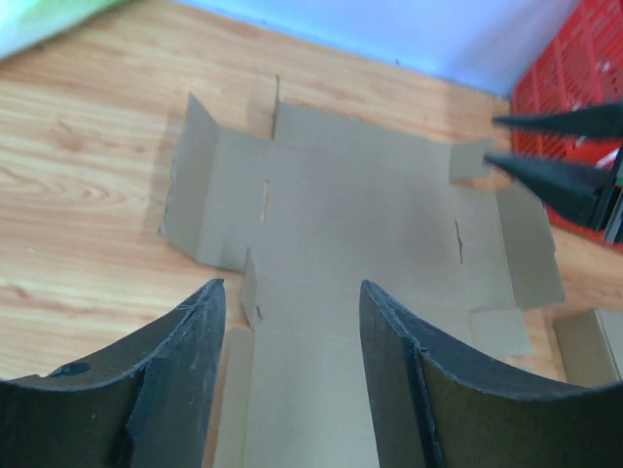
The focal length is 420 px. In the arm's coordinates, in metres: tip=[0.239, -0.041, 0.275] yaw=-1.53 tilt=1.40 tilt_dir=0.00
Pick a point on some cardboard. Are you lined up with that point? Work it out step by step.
Cardboard: at (320, 209)
Where the gripper would land if it went straight down: (214, 397)
Gap right in the picture ≈ 0.104 m
Gap up in the picture ≈ 0.217 m
Picture right, in the arm's axes = (cos(yaw), sin(yaw)) = (cos(-1.53), sin(-1.53)) = (0.041, -0.999)
Picture up, in the arm's axes = (-sin(yaw), cos(yaw)) = (0.999, 0.041)
Move = gap right · picture right + gap up · picture up = 0.104 · (0.041, -0.999) + 0.217 · (0.999, 0.041) = (0.221, -0.095) m
New position = tip + move = (0.239, -0.041) + (0.221, -0.095) = (0.460, -0.136) m
Length of the move = √(0.221² + (-0.095)²) = 0.241 m
Lined up (within 0.02 m)? 0.241 ≥ 0.02, so no
